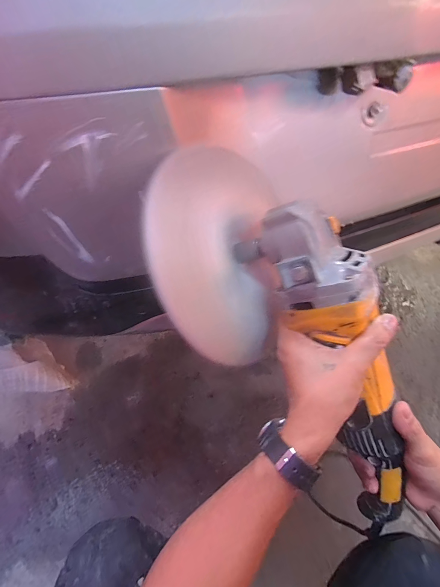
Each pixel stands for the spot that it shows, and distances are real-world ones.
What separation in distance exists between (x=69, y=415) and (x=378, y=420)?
2.706 ft

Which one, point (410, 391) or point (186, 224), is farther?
point (410, 391)

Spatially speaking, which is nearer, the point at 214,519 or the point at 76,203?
the point at 214,519

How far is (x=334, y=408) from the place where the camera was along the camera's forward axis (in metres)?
0.26

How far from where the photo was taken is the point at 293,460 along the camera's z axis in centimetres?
25.6

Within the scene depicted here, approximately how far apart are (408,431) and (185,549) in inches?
9.32

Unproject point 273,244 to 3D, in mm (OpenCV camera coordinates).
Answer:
(52, -47, 289)

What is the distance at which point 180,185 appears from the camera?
28.5cm

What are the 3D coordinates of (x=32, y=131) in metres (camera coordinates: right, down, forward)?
(-0.167, -0.144, 0.266)

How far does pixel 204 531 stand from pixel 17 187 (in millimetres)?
365

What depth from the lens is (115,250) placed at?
1.215 feet

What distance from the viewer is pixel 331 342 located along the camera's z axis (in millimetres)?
289

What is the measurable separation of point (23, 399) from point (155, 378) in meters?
0.37

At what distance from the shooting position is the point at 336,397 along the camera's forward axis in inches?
10.31

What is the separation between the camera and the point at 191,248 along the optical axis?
0.900ft

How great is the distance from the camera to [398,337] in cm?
99.7

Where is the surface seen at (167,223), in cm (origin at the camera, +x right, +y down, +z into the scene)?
(-4.7, -6.2, 26.6)

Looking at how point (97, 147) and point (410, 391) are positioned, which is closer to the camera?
point (97, 147)

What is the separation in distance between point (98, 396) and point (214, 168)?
79.9 cm

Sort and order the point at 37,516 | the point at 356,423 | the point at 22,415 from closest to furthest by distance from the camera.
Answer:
the point at 356,423
the point at 37,516
the point at 22,415

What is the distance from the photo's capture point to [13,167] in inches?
11.12

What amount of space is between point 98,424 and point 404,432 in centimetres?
78.0

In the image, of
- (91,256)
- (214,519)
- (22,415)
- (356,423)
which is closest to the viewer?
(214,519)
